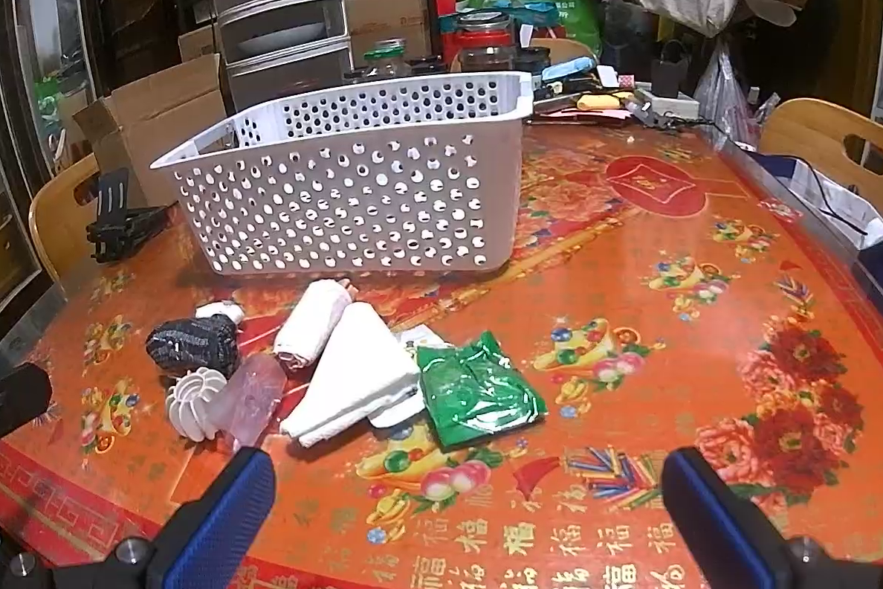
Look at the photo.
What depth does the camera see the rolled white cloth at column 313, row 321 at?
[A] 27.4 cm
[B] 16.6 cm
[A] 27.4 cm
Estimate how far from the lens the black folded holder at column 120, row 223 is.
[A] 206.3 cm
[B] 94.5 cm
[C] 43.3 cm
[C] 43.3 cm
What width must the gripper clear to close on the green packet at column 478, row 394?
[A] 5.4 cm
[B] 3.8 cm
[A] 5.4 cm
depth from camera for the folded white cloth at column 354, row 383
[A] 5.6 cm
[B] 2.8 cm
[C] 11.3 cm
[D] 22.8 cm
[D] 22.8 cm
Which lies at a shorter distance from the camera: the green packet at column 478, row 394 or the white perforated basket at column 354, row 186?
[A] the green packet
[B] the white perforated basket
[A] the green packet
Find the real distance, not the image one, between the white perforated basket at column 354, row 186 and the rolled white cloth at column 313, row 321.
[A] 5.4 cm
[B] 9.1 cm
[B] 9.1 cm
